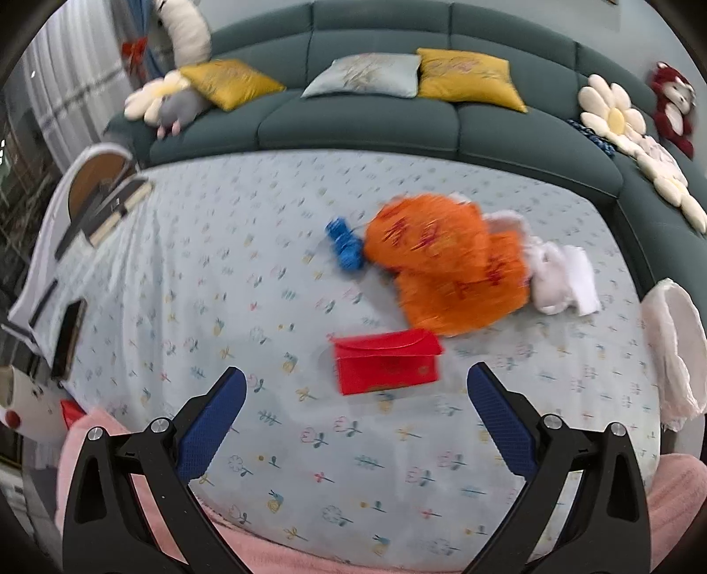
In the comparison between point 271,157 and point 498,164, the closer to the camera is point 271,157.
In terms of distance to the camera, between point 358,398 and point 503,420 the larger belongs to point 358,398.
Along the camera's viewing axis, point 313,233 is 351 millimeters out.
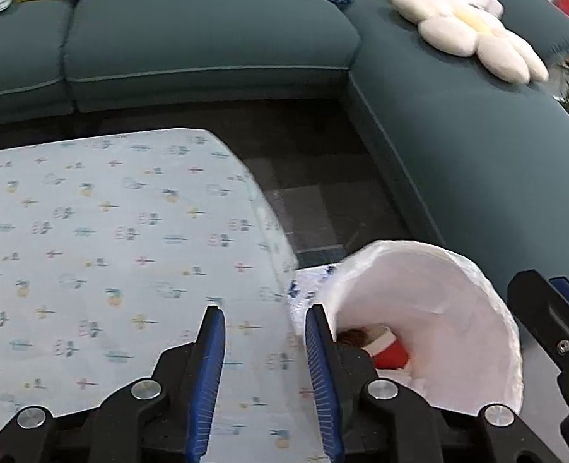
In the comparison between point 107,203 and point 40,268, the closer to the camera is point 40,268.
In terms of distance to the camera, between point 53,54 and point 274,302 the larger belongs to point 53,54.
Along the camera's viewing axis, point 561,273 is 567 millimeters out.
